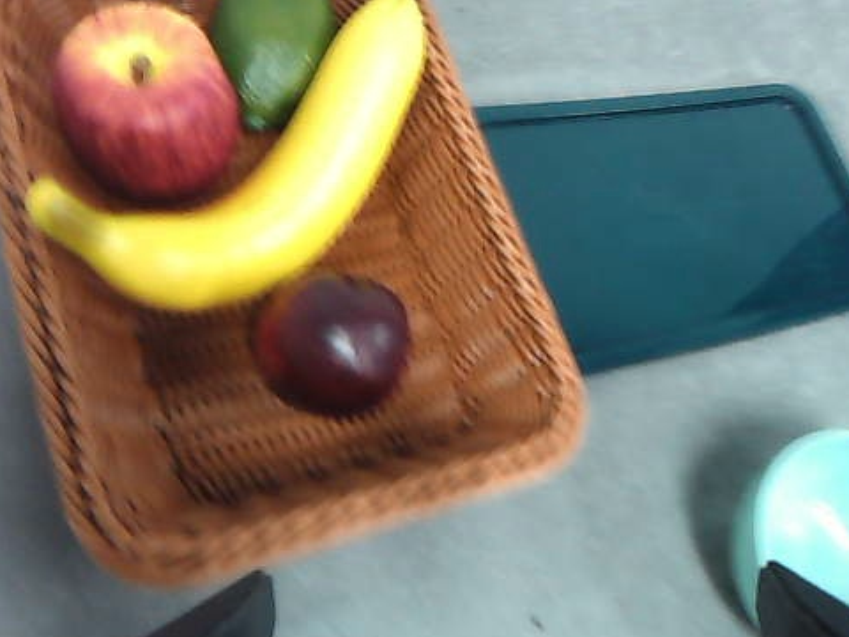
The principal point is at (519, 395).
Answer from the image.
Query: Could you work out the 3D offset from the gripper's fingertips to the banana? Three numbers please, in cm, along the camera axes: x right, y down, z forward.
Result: (-11.4, -11.6, 21.7)
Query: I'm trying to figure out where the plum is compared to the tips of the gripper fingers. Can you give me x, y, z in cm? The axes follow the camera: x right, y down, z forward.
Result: (-7.1, -5.0, 17.9)
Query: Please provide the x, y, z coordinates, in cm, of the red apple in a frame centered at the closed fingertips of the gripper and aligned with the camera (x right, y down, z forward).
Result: (-14.5, -14.3, 18.6)
